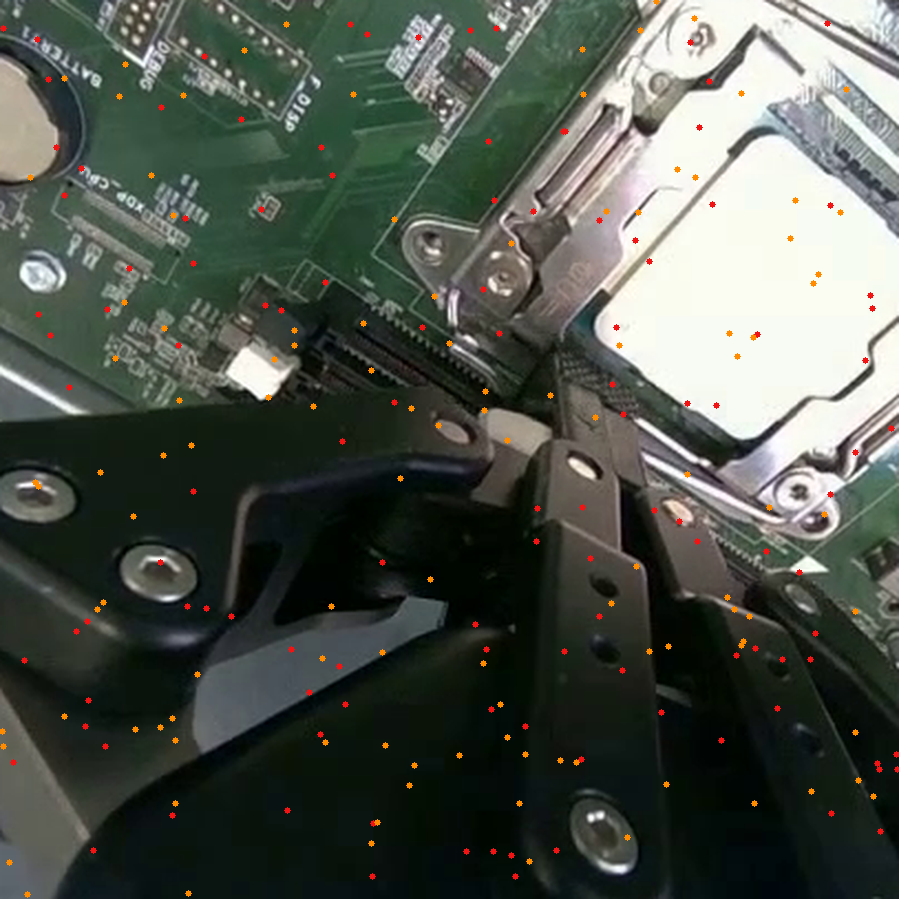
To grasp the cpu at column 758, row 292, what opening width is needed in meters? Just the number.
0.044
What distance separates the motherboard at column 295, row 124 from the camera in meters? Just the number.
0.141
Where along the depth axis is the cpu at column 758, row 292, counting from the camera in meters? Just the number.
0.144
